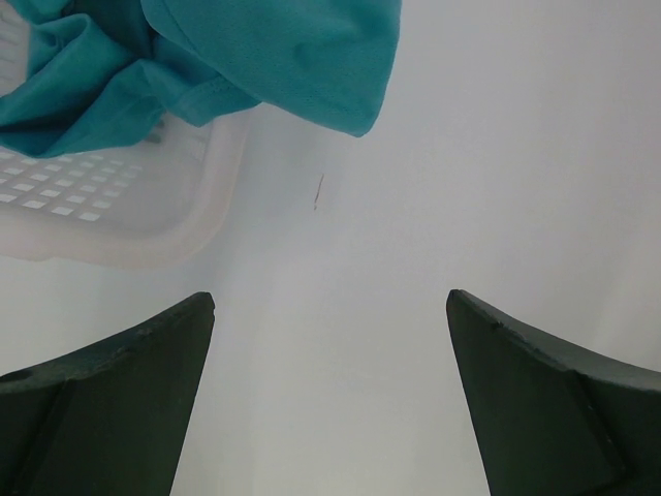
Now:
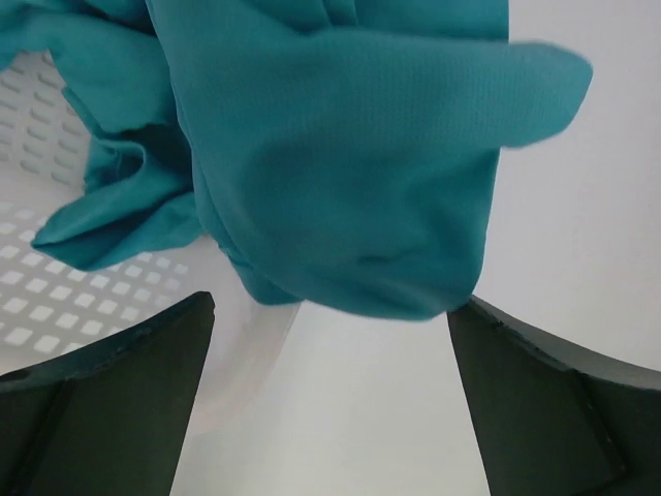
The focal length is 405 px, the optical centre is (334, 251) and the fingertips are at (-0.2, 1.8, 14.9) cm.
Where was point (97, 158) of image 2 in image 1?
[39, 54]
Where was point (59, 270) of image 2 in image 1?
[8, 156]
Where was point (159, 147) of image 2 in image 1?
[102, 15]
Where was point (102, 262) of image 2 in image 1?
[53, 150]
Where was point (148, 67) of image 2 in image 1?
out of view
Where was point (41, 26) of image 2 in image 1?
out of view
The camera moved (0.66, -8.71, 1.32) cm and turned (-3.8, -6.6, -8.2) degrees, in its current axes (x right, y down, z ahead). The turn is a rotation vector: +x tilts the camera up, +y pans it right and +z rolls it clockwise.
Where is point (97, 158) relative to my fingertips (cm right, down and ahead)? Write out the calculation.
Same point in image 1: (39, 54)
Lens distortion: small
Without the rotation = (39, 54) rotated by (3.8, 6.6, 8.2) degrees = (127, -1)
Disparity in y = -1 - 158 = -159 px
Pixels from centre = -1 - 251 = -252 px
Depth = (focal length * move down - pixels from centre * move ahead) / disparity = (405 * (-8.71) - (-252) * 1.32) / (-159) = (-3527.55 - (-332.64)) / (-159) = -3194.91 / (-159) = 20.1 cm
Right of the camera ≈ -11.9 cm
Down from the camera ≈ -4.7 cm
From the fingertips = (right, down, depth) - fingertips = (-11.9, -4.7, 20.1) - (-0.2, 1.8, 14.9) = (-11.7, -6.5, 5.2) cm
Between the fingers? no
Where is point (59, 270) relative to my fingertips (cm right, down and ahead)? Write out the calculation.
Same point in image 1: (8, 156)
Lens distortion: small
Without the rotation = (8, 156) rotated by (3.8, 6.6, 8.2) degrees = (90, 96)
Disparity in y = 96 - 270 = -174 px
Pixels from centre = 96 - 251 = -155 px
Depth = (focal length * move down - pixels from centre * move ahead) / disparity = (405 * (-8.71) - (-155) * 1.32) / (-174) = (-3527.55 - (-204.6)) / (-174) = -3322.95 / (-174) = 19.1 cm
Right of the camera = (x - centre x) * depth / focal length = (59 - 334) * 19.1 / 405 = -13.0 cm
Down from the camera = (y - centre y) * depth / focal length = (270 - 251) * 19.1 / 405 = 0.9 cm
From the fingertips = (right, down, depth) - fingertips = (-13.0, 0.9, 19.1) - (-0.2, 1.8, 14.9) = (-12.8, -0.9, 4.2) cm
Between the fingers? no
